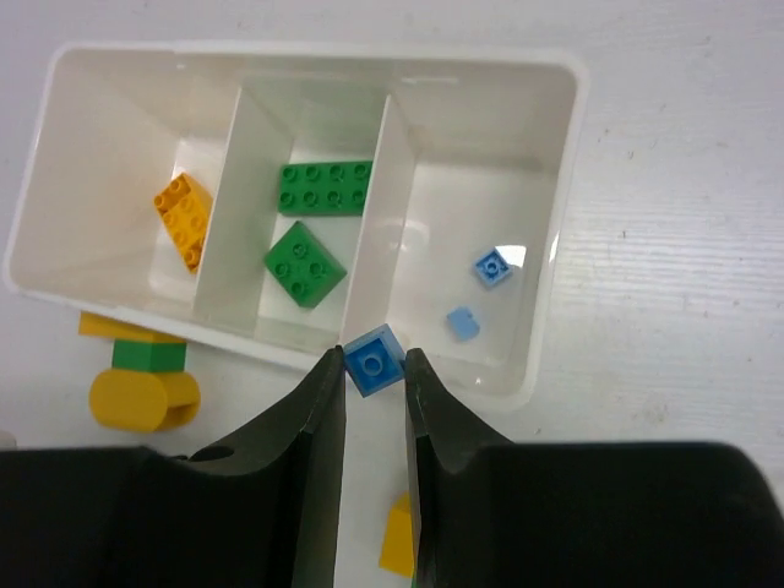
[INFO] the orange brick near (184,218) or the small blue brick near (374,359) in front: The small blue brick
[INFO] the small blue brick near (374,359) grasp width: 0.02 metres
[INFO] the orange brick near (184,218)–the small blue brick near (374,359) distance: 0.23 metres
